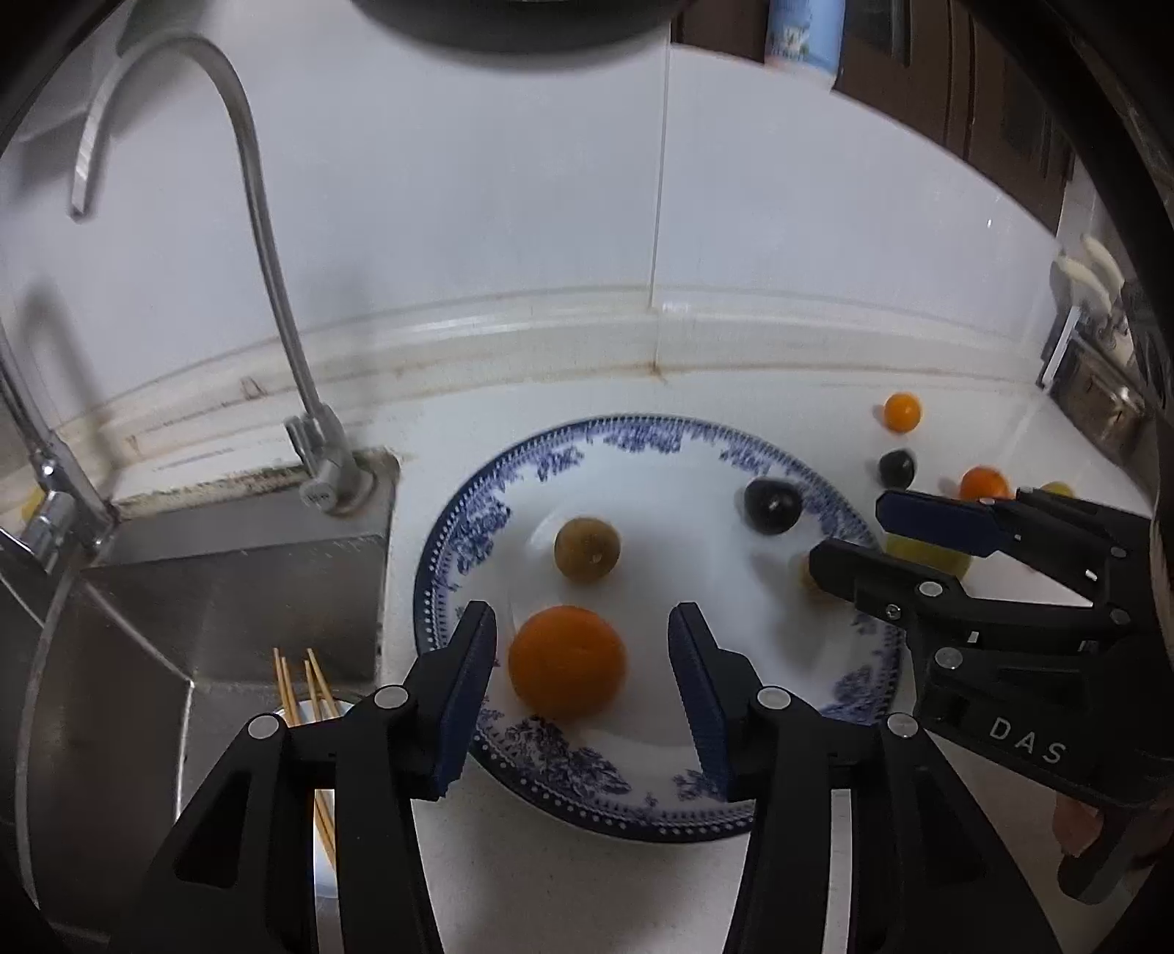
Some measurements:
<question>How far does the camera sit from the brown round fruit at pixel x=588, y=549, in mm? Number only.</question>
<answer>181</answer>
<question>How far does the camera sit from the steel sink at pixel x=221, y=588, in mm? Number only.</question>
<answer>202</answer>
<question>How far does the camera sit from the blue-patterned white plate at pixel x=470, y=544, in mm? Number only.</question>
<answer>197</answer>
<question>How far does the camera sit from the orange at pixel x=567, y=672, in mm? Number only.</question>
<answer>136</answer>
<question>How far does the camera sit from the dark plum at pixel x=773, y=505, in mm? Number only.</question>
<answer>201</answer>
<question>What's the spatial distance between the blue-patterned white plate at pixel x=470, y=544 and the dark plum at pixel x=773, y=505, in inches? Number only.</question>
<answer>5.6</answer>
